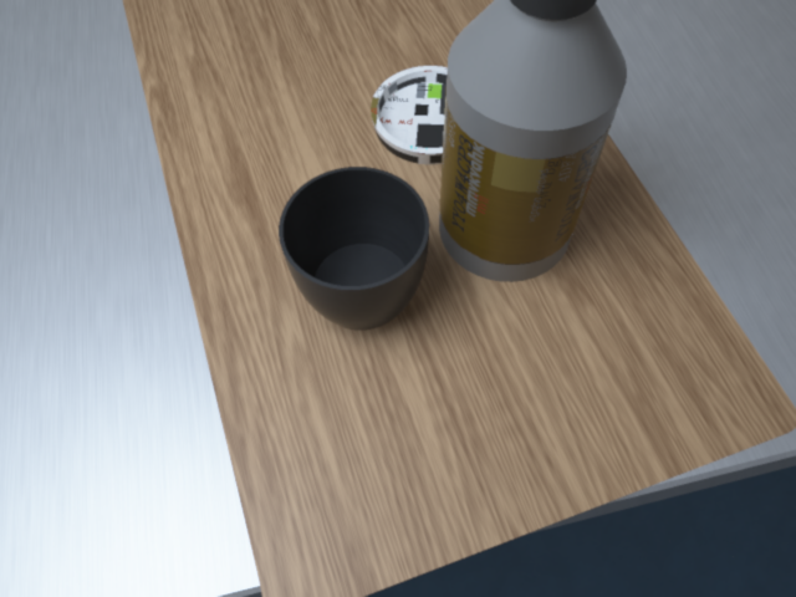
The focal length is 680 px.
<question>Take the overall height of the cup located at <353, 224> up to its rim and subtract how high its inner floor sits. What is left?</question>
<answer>~0.046 meters</answer>
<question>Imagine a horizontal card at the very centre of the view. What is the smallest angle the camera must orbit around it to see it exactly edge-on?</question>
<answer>~60 deg</answer>
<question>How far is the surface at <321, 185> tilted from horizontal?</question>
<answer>~89 deg</answer>
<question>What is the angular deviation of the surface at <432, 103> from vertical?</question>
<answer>~90 deg</answer>
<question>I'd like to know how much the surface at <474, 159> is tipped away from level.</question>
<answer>~90 deg</answer>
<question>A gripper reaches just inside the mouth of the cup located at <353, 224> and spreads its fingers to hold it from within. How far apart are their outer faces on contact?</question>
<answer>~0.057 meters</answer>
